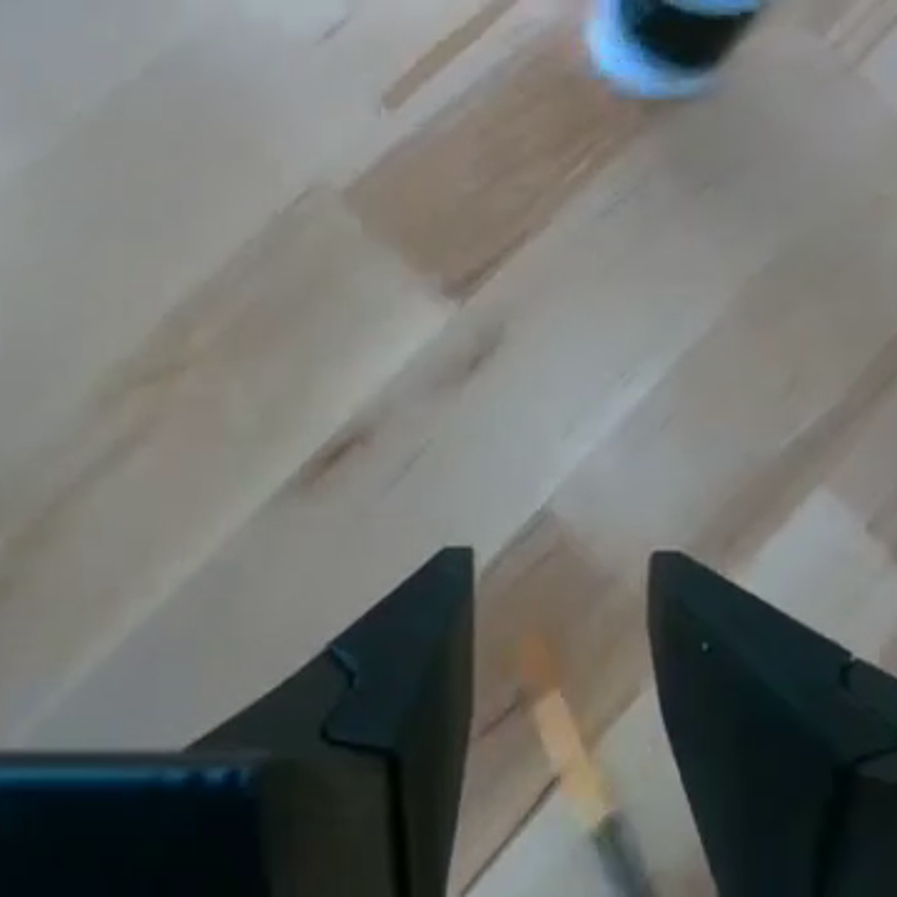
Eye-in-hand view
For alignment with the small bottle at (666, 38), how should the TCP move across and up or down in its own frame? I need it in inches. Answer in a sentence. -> Move the gripper 1.1 inches to the right and 3.2 inches up.
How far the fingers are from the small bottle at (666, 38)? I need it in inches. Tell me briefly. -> Approximately 5.2 inches.
